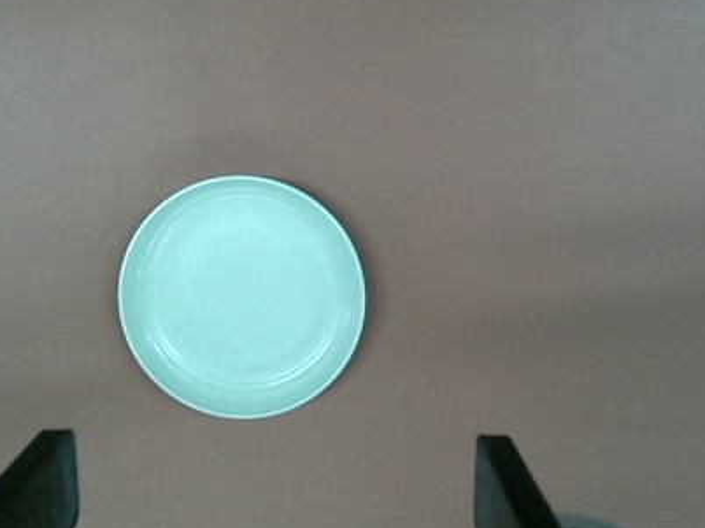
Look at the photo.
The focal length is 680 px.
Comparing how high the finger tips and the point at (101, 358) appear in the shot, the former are lower.
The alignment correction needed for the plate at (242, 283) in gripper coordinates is 0.06 m to the left and 0.05 m down.
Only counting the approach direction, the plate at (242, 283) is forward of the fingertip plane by 0.40 m.
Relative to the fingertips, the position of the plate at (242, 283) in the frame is higher.
